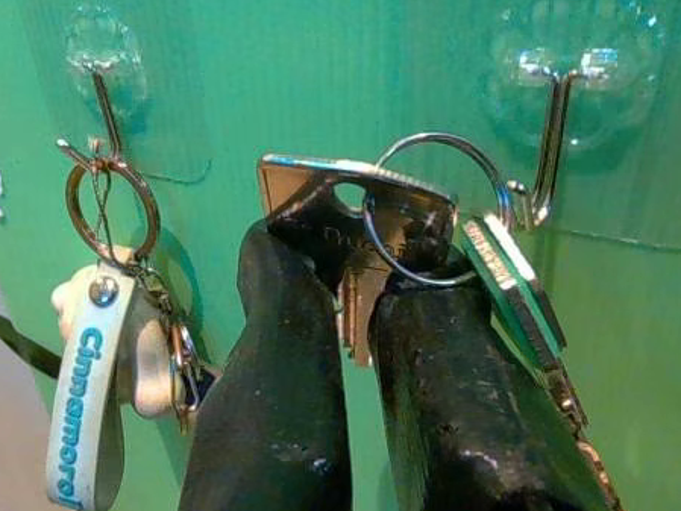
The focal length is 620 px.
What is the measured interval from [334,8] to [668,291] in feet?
0.263

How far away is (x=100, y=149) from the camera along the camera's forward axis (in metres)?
0.150

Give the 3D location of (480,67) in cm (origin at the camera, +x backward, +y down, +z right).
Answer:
(-10.8, -3.3, 2.4)

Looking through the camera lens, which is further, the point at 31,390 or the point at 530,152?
the point at 31,390

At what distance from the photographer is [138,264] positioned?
0.159 meters

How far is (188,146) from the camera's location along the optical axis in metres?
0.147

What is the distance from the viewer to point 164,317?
0.169 metres

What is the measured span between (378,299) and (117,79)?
0.314 ft

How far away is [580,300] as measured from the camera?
12.3 centimetres

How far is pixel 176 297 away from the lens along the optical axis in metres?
0.179

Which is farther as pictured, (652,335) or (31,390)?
(31,390)

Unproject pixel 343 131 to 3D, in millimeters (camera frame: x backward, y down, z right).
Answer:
(-126, -26, 0)

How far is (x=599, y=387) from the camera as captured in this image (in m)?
0.131

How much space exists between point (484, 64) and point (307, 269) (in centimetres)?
4.9

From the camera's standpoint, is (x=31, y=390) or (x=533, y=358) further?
(x=31, y=390)

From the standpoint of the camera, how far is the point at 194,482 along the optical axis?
0.200ft

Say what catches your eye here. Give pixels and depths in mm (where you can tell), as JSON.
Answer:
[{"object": "keys", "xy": [422, 243], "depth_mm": 92}, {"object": "clear hook", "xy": [558, 128]}]
